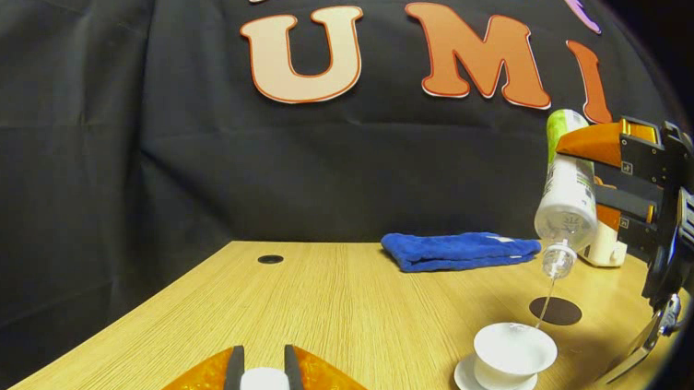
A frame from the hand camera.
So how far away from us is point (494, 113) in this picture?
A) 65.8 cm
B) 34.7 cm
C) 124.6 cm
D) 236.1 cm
A) 65.8 cm
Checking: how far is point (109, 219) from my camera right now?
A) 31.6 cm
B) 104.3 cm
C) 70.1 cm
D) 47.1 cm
D) 47.1 cm
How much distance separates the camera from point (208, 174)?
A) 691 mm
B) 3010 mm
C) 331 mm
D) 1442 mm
A) 691 mm
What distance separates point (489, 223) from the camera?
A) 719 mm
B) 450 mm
A) 719 mm
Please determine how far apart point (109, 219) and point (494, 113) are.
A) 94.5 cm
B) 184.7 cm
A) 94.5 cm
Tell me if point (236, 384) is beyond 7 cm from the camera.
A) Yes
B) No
A) Yes
